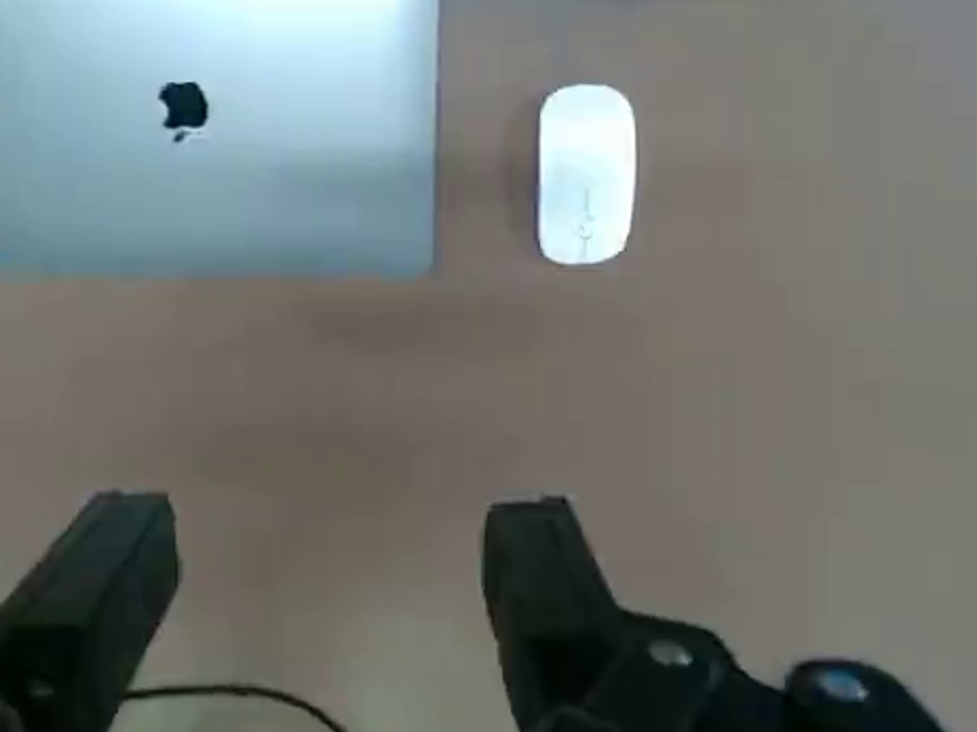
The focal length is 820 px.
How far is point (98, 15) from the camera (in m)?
0.48
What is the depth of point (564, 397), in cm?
55.5
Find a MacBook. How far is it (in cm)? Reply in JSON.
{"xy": [182, 95], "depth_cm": 49.3}
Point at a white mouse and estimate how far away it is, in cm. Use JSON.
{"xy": [587, 174], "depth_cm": 50.2}
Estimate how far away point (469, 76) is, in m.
0.50
